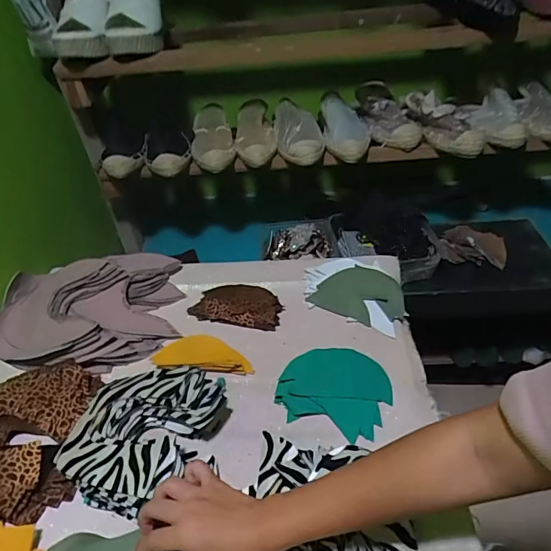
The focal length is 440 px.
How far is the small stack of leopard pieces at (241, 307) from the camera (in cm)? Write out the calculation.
Edges: (187, 309), (279, 323)
Real span across the line of sight ≈ 14.8 cm
Apparent span = sqrt((279 - 187)^2 + (323 - 309)^2) = 93 px
Distance from the camera = focal length * real span / apparent span = 440 * 14.8 / 93 = 70.0 cm
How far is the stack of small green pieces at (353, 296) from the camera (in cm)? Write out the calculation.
Edges: (318, 284), (403, 317)
Real span across the line of sight ≈ 14.3 cm
Apparent span = sqrt((403 - 318)^2 + (317 - 284)^2) = 91 px
Distance from the camera = focal length * real span / apparent span = 440 * 14.3 / 91 = 69.1 cm
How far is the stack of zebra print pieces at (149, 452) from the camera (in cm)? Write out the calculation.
Edges: (191, 366), (88, 505)
Real span across the line of sight ≈ 20.6 cm
Apparent span = sqrt((191 - 88)^2 + (505 - 366)^2) = 173 px
Distance from the camera = focal length * real span / apparent span = 440 * 20.6 / 173 = 52.4 cm
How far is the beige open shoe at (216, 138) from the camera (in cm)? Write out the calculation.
Edges: (205, 105), (217, 173)
Real span across the line of sight ≈ 12.8 cm
Apparent span = sqrt((217 - 205)^2 + (173 - 105)^2) = 69 px
Distance from the camera = focal length * real span / apparent span = 440 * 12.8 / 69 = 81.6 cm
